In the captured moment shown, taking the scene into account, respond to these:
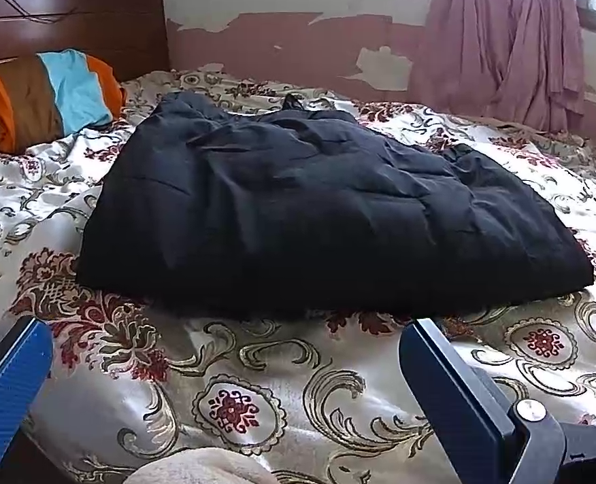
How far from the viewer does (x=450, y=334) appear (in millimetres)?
371

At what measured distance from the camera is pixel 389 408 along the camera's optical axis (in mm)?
298

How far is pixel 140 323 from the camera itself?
345mm

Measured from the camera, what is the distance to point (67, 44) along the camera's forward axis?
3.656 feet

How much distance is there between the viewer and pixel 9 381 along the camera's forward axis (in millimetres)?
75

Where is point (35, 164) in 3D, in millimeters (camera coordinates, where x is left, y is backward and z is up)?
(516, -706, 147)

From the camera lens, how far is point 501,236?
0.384 m

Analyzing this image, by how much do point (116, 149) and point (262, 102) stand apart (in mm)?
581

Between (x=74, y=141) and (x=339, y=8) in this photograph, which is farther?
(x=339, y=8)

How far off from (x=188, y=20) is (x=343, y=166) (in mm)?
1589

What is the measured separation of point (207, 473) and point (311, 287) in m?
0.194

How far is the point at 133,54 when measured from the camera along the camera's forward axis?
1439mm

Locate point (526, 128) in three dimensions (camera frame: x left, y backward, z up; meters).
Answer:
(-0.822, -1.289, 0.370)

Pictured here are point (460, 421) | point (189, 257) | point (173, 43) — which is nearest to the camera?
point (460, 421)

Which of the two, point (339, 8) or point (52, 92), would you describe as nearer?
point (52, 92)

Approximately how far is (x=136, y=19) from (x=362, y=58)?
0.913 metres

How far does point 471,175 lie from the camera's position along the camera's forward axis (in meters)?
0.519
